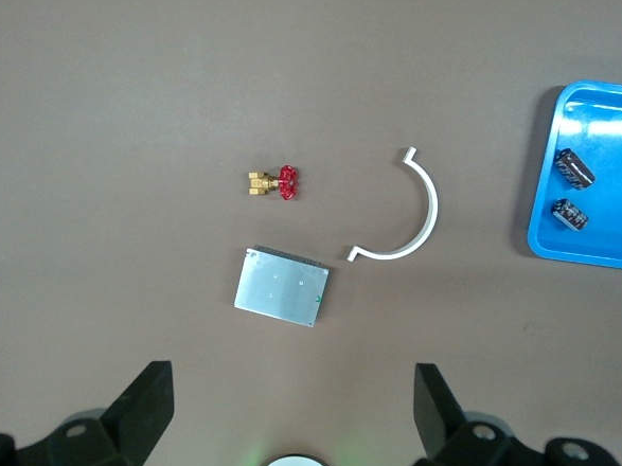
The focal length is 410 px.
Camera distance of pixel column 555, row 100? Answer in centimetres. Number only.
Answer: 60.8
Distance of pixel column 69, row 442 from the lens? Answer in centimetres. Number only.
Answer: 10.3
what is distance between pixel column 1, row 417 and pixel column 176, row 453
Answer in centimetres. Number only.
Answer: 31.8
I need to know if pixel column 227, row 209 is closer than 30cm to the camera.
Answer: No.
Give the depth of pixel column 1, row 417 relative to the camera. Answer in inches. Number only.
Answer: 29.3
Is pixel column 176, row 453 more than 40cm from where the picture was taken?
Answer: Yes.
